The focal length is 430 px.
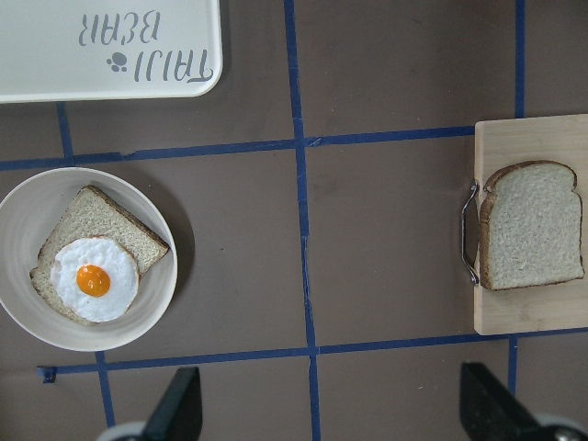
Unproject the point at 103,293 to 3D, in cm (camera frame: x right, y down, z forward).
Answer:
(-20.0, 7.6, 44.5)

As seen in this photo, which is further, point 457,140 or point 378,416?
point 378,416

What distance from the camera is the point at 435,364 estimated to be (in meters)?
0.500

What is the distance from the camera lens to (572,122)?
1.451 feet

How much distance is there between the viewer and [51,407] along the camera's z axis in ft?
1.634

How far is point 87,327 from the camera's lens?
1.540 feet

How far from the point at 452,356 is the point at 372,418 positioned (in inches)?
4.73

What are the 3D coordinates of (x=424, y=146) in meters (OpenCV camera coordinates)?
(0.137, -0.079, 0.457)

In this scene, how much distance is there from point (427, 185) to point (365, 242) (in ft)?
0.300

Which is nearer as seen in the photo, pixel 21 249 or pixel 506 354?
pixel 21 249

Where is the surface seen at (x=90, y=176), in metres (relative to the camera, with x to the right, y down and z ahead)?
(-0.208, -0.044, 0.433)

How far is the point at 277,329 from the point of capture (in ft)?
1.601

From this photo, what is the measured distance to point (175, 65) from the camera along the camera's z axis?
435 millimetres

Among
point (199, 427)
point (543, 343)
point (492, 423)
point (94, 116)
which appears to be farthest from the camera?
point (543, 343)

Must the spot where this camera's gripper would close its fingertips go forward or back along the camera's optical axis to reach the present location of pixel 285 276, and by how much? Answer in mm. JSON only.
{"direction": "forward", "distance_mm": 318}

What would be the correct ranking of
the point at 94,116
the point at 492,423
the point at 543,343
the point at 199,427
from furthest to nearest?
the point at 543,343 → the point at 94,116 → the point at 199,427 → the point at 492,423

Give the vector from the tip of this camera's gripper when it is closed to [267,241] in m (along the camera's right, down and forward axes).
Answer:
(-0.043, -0.035, 0.310)

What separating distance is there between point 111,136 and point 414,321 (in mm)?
390

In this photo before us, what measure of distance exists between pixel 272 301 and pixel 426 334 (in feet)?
0.599

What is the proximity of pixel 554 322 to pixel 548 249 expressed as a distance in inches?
3.63

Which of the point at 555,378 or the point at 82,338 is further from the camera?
the point at 555,378

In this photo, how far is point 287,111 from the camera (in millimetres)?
447

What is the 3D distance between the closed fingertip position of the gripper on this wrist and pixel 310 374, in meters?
0.360

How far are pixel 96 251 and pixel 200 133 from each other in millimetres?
162

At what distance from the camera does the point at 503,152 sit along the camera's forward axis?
1.463 ft

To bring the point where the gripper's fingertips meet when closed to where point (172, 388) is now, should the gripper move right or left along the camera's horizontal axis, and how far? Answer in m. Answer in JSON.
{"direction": "left", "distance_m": 0.049}

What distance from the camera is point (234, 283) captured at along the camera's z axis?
478 mm
